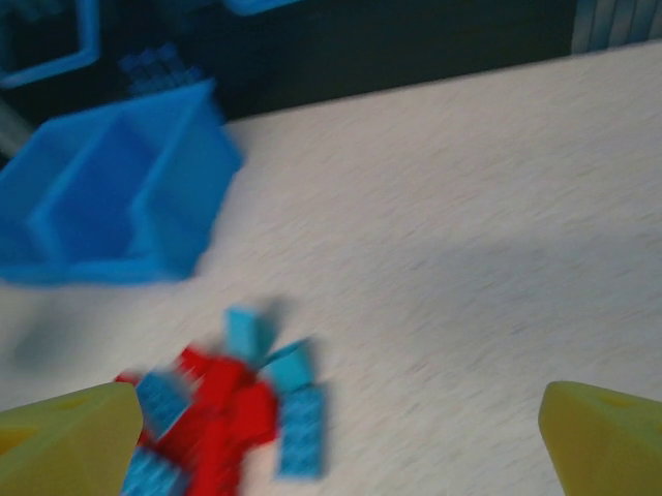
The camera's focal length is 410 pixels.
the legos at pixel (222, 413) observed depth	326 millimeters
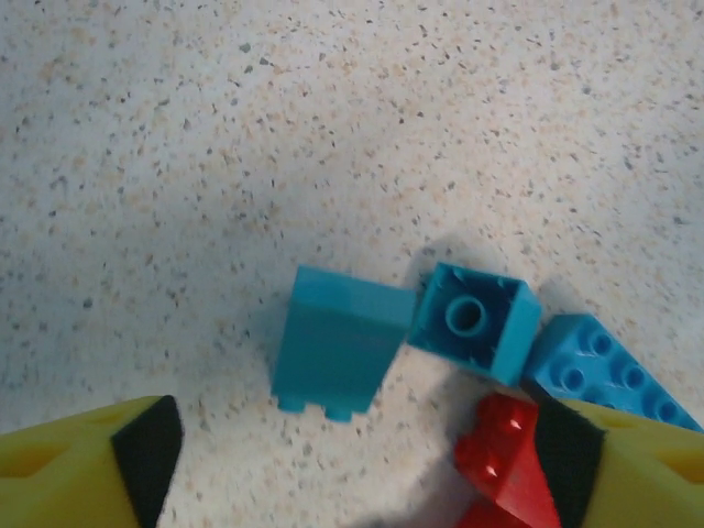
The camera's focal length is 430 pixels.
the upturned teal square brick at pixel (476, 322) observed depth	142 millimeters
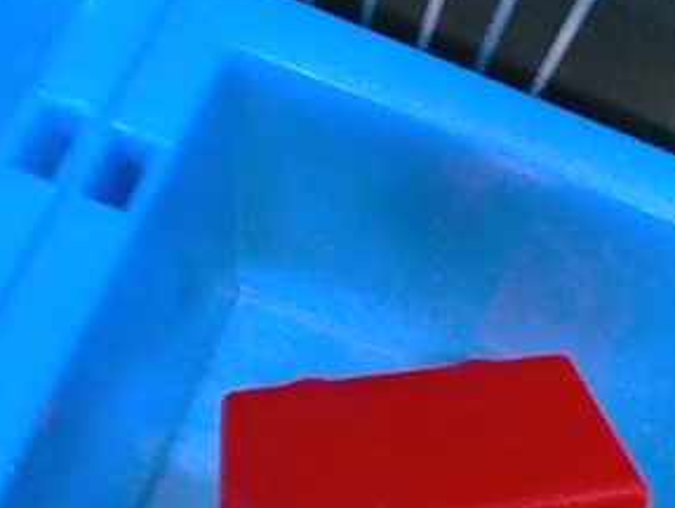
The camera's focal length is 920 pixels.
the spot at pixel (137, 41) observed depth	137 millimeters
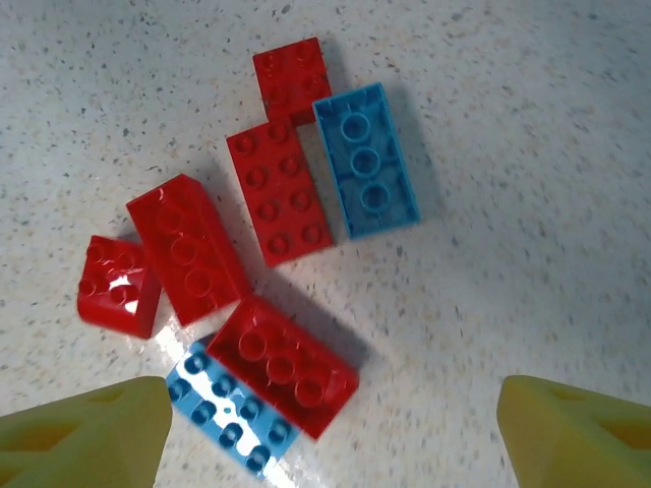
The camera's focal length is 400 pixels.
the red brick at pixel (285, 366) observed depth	177 millimeters
